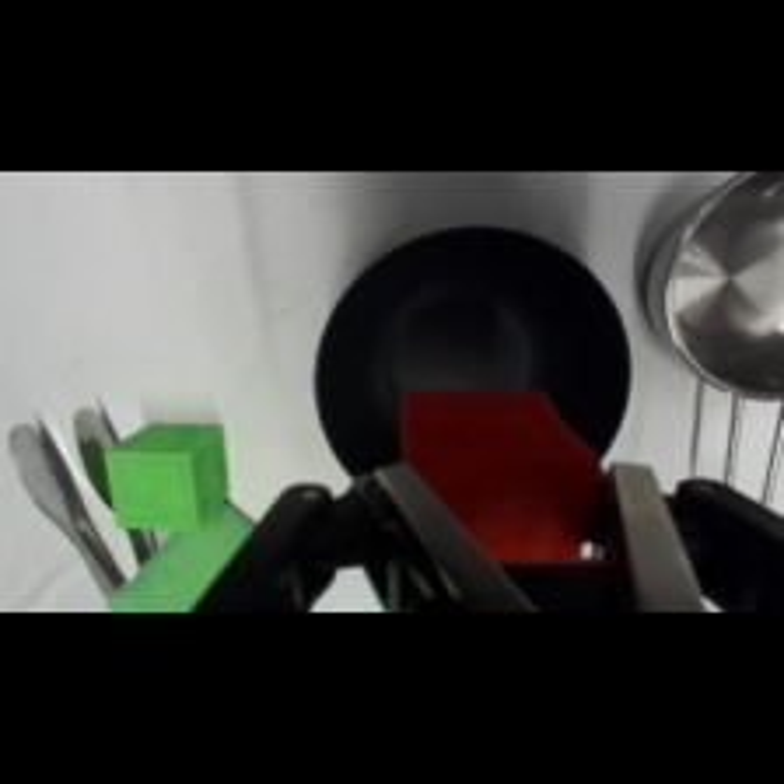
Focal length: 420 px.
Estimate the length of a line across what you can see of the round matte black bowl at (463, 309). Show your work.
Physical span ≈ 16.8 cm
Edge pixels: (320, 359), (624, 333)
Apparent span = sqrt((624 - 320)^2 + (359 - 333)^2) = 305 px
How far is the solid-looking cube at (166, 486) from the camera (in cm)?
29.2
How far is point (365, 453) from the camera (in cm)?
27.1
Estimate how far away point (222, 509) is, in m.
0.329
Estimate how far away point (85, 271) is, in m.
0.296
